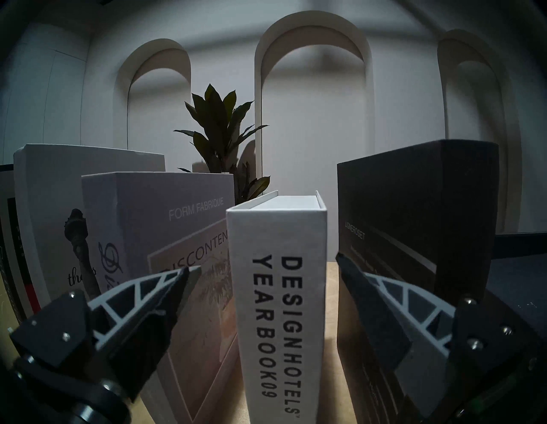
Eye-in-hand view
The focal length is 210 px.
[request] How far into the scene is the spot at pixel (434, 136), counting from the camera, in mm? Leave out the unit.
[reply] 1219
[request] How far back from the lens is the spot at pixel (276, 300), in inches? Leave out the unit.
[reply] 3.8
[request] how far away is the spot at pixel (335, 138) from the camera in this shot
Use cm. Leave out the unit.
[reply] 151.1
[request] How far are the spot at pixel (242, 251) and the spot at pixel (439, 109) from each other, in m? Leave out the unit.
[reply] 1.726
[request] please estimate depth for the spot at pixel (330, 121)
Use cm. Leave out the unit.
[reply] 149.8
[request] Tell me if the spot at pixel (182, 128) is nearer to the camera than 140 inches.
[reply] yes
